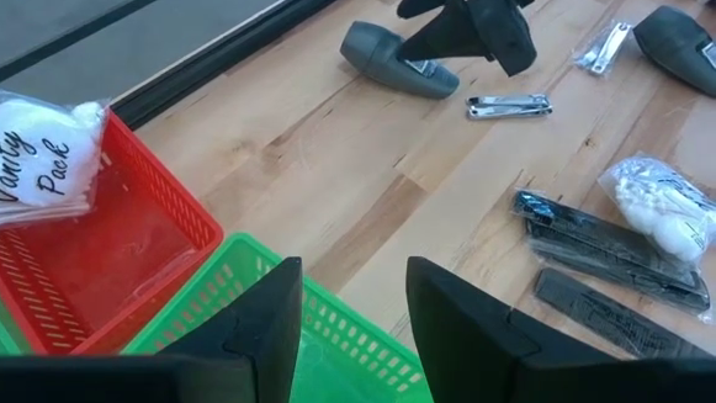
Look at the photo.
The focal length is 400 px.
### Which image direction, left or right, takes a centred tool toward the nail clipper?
right

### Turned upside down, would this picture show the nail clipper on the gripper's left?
yes

